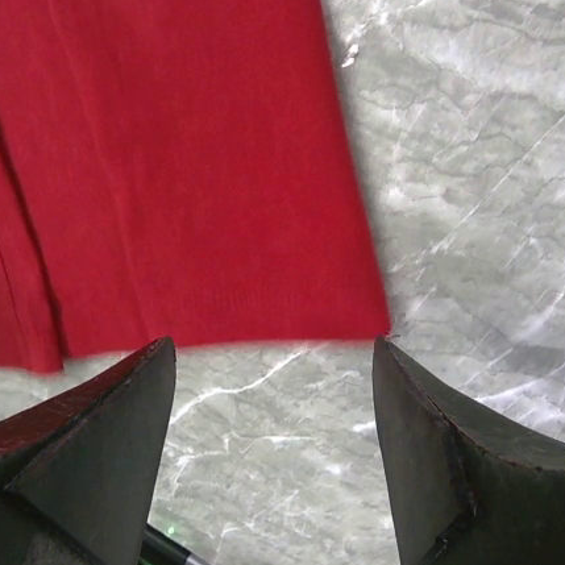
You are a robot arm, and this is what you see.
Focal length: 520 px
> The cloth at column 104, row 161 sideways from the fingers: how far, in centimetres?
About 7.7 cm to the left.
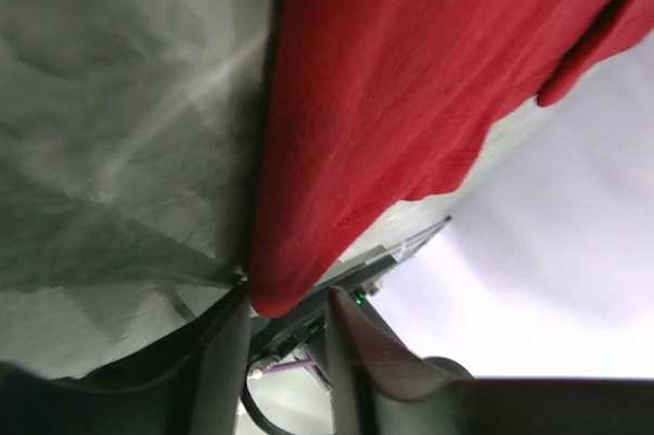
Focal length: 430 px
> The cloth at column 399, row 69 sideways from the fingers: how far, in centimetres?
About 2.5 cm to the right.
